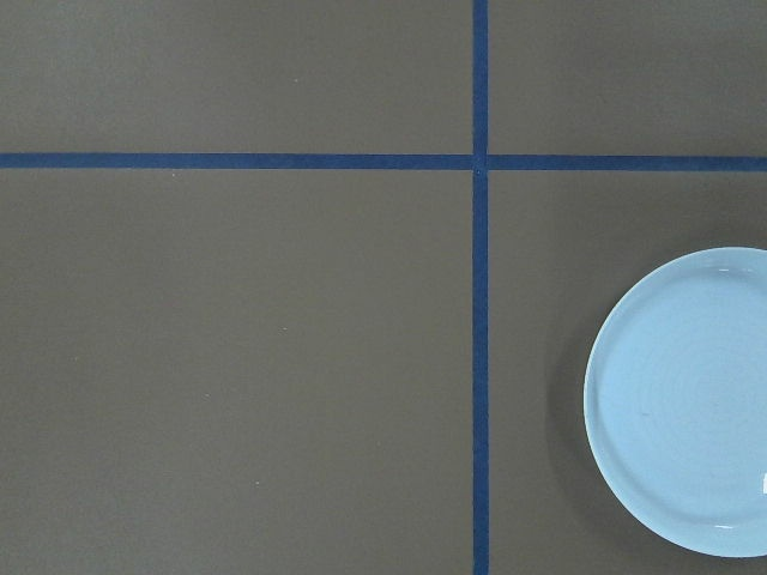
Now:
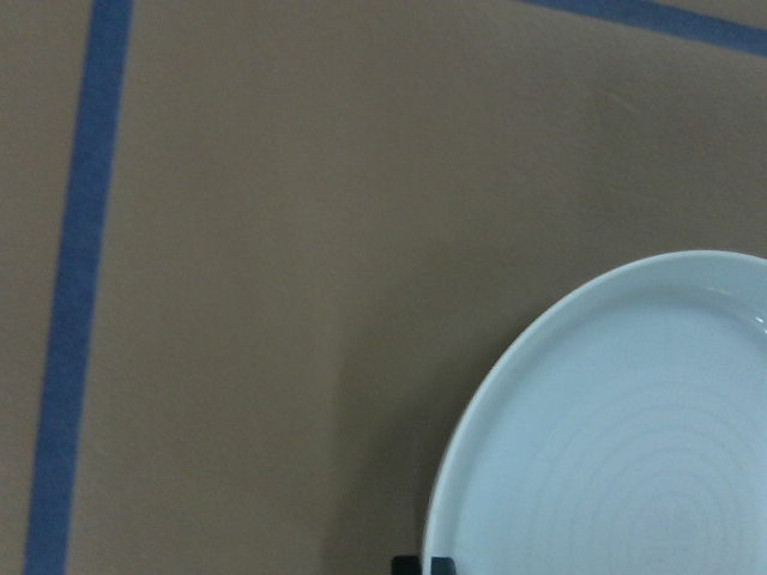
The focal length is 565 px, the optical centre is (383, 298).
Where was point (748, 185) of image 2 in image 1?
out of view
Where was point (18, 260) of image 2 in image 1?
[448, 316]
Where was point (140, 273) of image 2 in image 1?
[495, 317]
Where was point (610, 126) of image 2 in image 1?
[718, 219]
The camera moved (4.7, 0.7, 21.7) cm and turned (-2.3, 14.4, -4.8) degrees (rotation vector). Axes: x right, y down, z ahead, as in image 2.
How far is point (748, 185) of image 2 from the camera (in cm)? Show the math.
Match in image 1: out of view, so can't triangulate
Depth ≈ 21.0 cm
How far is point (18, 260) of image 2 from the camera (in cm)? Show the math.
Match in image 1: (448, 316)
Lens distortion: small
Without the rotation = (448, 316) rotated by (2.3, -14.4, 4.8) degrees = (305, 293)
Parallax in x = 305 - 18 = 287 px
Pixels from centre = 305 - 383 = -78 px
Depth = (focal length · move right - pixels from centre · move ahead) / parallax = (565 · 4.7 - (-78) · 21.7) / 287 = (2655.5 - (-1692.6)) / 287 = 4348.1 / 287 = 15.2 cm
